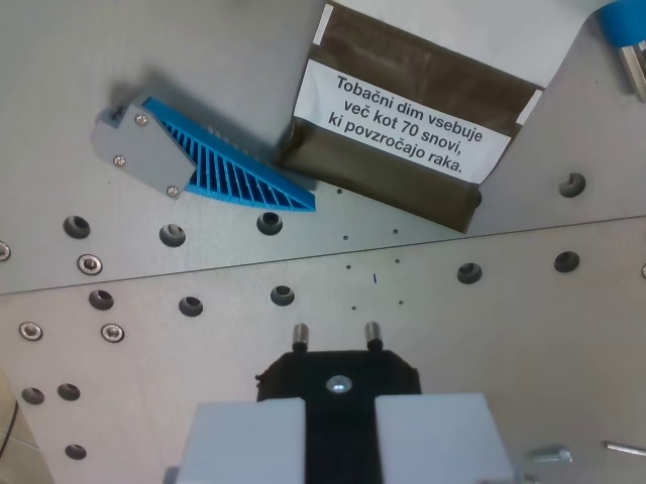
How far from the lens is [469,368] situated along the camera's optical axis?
19.77 inches

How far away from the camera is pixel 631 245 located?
1.490 feet

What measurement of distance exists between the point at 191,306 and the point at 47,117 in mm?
164

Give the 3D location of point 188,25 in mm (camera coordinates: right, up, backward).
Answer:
(-83, 140, -376)

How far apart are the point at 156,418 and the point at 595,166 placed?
1.292 ft

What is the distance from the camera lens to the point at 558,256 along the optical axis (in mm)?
456

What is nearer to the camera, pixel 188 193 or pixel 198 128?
pixel 198 128

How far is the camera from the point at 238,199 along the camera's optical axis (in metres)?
0.393

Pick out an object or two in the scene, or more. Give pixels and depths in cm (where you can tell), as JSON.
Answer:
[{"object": "brown tobacco pouch", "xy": [404, 166], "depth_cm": 40.4}, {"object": "grey metal plate", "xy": [525, 333], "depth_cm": 48.7}, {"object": "black plug", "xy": [338, 371]}, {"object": "grey block", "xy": [146, 153], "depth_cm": 37.0}, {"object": "flat strip", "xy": [454, 25], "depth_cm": 36.9}]

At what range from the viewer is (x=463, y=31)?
37.1cm

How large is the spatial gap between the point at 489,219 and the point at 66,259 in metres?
0.307

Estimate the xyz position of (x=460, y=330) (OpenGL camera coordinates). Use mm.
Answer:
(108, -59, -485)

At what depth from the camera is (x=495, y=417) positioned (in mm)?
527

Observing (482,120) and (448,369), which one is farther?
(448,369)

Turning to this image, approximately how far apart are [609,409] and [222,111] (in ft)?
1.322

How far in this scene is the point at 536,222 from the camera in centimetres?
44.3

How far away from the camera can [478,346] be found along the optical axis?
0.492m
